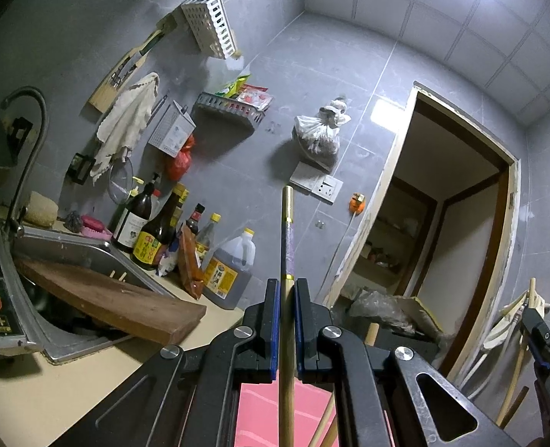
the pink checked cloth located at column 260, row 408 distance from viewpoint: 26.6 cm
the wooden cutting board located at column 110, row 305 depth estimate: 26.7 cm
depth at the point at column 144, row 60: 46.7 cm
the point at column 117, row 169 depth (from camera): 60.8 cm
